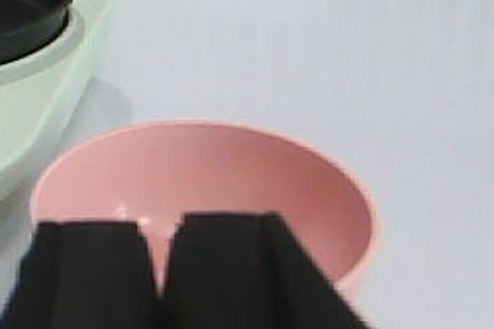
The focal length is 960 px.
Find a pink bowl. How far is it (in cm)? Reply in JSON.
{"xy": [149, 175], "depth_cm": 42.3}
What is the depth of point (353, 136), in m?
0.55
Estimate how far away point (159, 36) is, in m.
0.67
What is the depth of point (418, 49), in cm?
66.2
